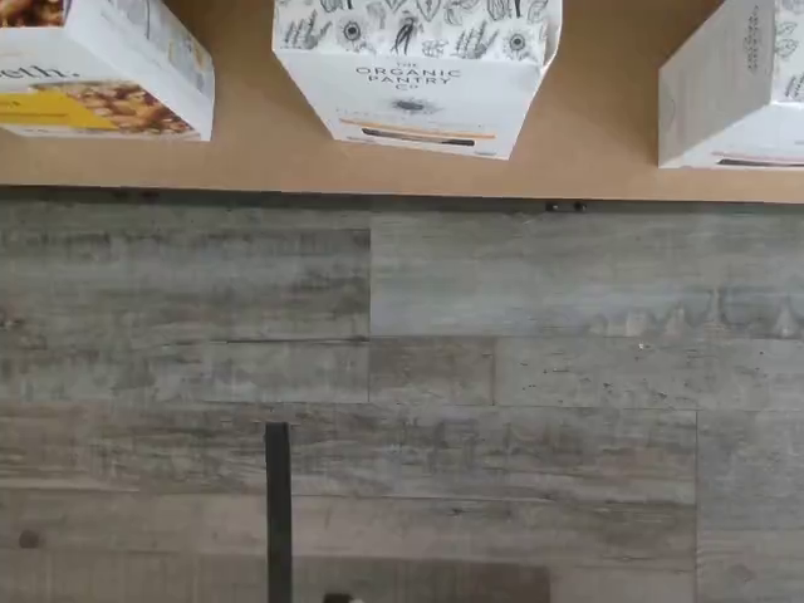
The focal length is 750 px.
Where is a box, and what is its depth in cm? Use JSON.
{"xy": [417, 74], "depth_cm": 35.1}
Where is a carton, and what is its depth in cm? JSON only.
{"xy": [733, 84], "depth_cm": 36.8}
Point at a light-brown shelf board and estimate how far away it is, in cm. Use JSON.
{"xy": [587, 141], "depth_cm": 50.5}
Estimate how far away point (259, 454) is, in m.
0.588
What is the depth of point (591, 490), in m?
0.575
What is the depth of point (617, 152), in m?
0.504
